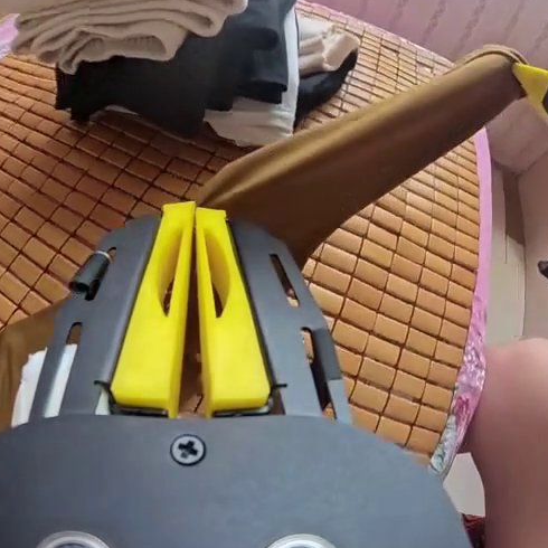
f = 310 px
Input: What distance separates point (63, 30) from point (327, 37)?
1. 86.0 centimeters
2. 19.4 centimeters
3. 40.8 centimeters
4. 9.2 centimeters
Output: 3
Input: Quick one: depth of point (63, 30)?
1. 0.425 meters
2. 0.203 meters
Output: 2
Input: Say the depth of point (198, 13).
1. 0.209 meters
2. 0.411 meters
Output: 1
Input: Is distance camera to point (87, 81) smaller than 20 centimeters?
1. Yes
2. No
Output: 2
